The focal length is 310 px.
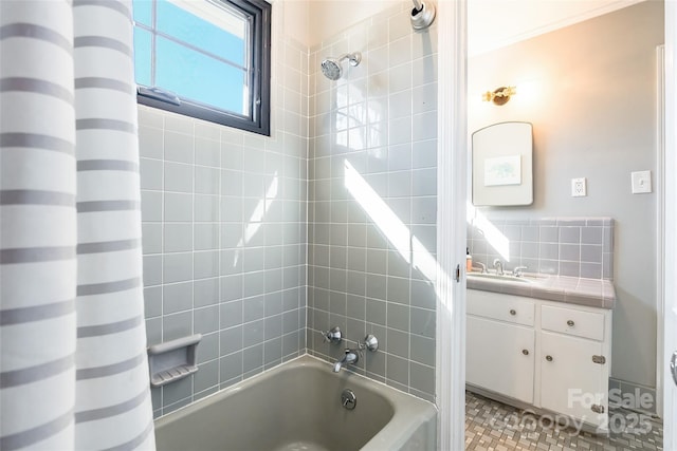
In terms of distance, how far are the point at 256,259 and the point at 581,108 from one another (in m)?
2.31

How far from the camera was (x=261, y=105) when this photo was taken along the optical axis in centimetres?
147

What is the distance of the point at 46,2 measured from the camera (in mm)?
291

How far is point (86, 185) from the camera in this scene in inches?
13.1

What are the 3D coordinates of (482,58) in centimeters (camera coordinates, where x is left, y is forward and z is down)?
(-115, 249, -133)

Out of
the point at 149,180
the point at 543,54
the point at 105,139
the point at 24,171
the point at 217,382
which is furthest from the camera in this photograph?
the point at 543,54

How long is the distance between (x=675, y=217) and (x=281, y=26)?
1637 millimetres

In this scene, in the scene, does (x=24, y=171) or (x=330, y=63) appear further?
(x=330, y=63)

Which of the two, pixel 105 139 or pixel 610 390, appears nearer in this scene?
pixel 105 139

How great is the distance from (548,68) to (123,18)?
267 centimetres

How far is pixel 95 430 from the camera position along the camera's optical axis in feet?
1.08

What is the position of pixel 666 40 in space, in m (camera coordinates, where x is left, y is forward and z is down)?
(-0.87, 0.83, -0.49)

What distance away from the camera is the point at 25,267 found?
0.27 metres

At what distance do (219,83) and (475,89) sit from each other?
2.05 metres

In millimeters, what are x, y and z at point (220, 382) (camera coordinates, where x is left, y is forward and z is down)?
(494, 1310, 660)

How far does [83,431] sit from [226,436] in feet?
3.84

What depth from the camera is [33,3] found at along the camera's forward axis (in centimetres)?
29

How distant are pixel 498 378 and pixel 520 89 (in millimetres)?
2043

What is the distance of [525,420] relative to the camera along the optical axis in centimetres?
189

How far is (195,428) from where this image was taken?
119cm

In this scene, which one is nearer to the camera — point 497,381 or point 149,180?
point 149,180

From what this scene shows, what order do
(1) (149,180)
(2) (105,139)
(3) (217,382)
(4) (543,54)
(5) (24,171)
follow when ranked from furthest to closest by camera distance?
(4) (543,54)
(3) (217,382)
(1) (149,180)
(2) (105,139)
(5) (24,171)

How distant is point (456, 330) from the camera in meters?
1.22
